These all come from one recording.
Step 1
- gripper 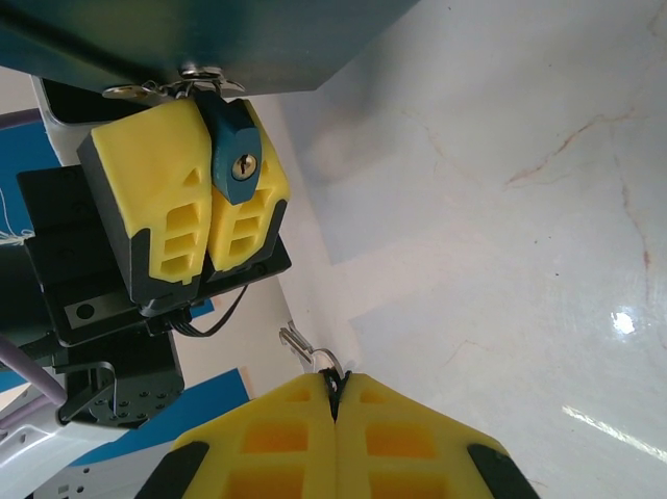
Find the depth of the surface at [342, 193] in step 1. 27.9 centimeters, roughly.
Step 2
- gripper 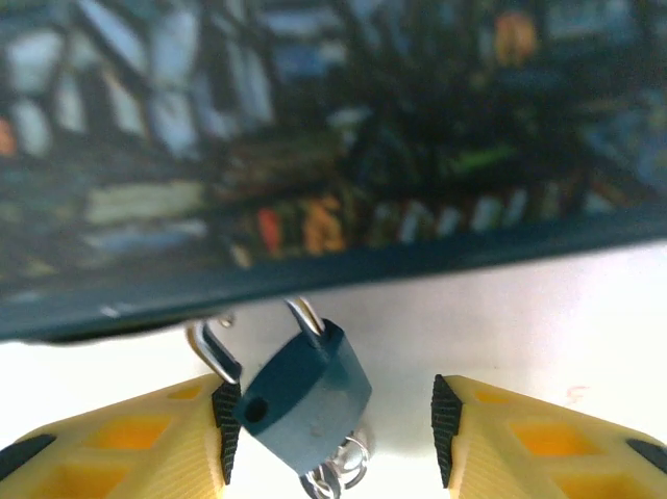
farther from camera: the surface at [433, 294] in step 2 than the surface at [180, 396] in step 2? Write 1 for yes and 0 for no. 1
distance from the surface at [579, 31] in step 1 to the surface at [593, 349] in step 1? Roughly 8.8 centimeters.
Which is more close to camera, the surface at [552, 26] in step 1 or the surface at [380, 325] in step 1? Should be the surface at [552, 26] in step 1.
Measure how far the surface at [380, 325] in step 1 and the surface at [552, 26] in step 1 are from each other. Roughly 23.1 centimeters.
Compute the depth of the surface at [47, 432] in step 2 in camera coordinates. 6.6 centimeters from the camera.
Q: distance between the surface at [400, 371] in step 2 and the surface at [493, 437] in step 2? I get 3.9 centimeters.
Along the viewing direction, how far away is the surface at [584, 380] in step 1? The camera is 12.9 centimeters from the surface at [584, 380] in step 1.
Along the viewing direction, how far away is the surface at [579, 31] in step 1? Estimated at 9.3 centimeters.
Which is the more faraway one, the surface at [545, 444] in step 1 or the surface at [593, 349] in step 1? I'd go with the surface at [545, 444] in step 1.
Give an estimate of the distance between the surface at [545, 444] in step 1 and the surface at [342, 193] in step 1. About 18.2 centimeters.
